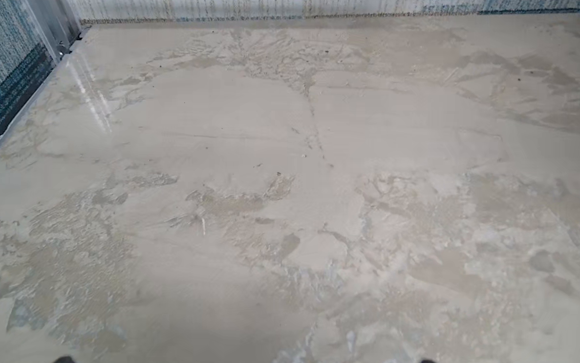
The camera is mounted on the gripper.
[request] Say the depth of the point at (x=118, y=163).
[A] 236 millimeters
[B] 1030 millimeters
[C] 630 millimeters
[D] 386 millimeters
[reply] [A]
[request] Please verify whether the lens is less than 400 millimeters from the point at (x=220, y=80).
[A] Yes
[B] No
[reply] [A]
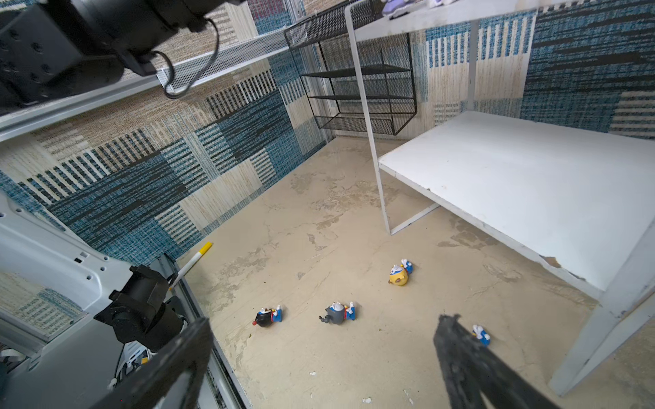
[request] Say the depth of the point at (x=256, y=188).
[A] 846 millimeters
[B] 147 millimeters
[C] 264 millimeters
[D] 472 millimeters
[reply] [A]
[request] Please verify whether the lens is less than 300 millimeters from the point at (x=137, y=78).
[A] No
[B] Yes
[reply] [A]
